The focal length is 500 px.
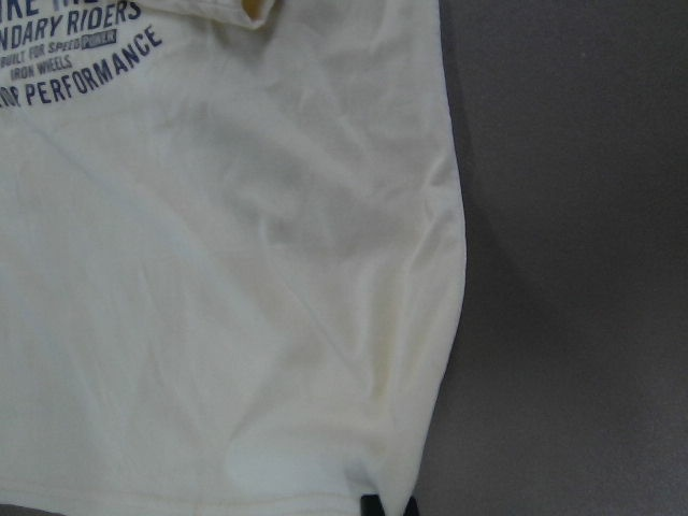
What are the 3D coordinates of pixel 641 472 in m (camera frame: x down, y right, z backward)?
(0.087, 0.119, -0.198)

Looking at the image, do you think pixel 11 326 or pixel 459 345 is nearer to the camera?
pixel 459 345

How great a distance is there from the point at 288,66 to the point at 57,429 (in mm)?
229

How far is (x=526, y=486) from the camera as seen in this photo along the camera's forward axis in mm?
211

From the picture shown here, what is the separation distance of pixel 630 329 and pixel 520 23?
0.412ft

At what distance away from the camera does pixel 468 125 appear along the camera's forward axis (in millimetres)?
199

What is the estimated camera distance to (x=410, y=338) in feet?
0.695

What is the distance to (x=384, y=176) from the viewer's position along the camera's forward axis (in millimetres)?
208

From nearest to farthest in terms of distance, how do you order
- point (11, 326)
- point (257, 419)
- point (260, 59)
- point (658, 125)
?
point (658, 125) → point (260, 59) → point (257, 419) → point (11, 326)

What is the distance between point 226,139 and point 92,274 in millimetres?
102

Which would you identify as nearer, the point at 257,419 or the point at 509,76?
the point at 509,76

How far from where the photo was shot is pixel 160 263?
242 mm

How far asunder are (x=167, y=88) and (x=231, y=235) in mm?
74

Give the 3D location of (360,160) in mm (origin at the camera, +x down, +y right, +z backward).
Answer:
(-40, 6, -210)

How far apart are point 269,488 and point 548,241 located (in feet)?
0.562

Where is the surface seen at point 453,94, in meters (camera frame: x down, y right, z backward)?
(-0.065, 0.043, -0.199)

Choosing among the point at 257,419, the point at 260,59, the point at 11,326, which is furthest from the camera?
the point at 11,326

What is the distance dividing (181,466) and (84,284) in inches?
4.15

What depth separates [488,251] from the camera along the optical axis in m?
0.203

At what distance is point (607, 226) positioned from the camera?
19.1cm

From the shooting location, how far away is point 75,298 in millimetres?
258

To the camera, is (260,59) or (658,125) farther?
(260,59)

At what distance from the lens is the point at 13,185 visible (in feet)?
0.851
